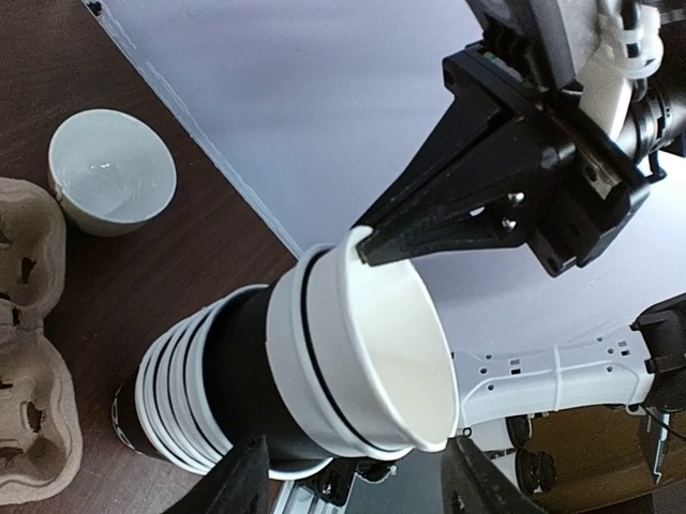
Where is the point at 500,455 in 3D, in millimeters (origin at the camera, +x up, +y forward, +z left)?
(-332, 544, -261)

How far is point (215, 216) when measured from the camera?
1.282ft

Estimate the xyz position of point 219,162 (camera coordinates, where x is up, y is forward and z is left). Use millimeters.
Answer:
(153, 482, 193)

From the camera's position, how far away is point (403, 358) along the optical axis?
0.539 ft

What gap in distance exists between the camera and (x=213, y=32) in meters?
0.384

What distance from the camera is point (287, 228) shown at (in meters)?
0.532

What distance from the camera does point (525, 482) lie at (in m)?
0.481

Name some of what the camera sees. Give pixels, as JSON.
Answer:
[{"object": "top cup", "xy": [370, 348]}]

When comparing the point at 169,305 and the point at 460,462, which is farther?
the point at 169,305

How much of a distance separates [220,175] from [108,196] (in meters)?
0.167

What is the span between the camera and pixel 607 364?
25.1cm

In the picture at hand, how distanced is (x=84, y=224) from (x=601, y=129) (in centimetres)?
31.4

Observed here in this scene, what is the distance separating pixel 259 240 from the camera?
43.4 centimetres

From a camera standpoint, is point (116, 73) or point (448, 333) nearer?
point (116, 73)

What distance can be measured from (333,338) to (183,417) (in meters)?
0.082

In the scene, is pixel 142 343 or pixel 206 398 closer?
pixel 206 398

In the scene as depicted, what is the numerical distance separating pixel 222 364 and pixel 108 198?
0.251 m

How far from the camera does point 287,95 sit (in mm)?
417
